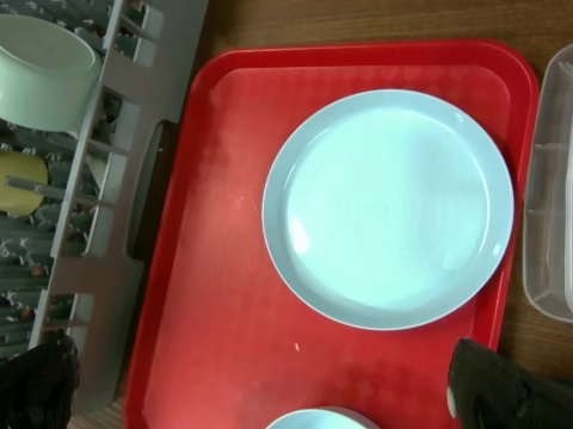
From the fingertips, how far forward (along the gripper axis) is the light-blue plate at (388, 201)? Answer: 21.2 centimetres.
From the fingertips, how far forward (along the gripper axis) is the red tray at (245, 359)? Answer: 18.6 centimetres.
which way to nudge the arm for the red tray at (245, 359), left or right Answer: Left.
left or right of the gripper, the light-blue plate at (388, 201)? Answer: Right.
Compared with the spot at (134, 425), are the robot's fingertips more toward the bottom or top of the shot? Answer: Top.
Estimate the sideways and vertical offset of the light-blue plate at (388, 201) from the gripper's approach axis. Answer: Right 9.7 centimetres and down 4.8 centimetres.
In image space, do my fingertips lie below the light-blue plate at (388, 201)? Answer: Yes.
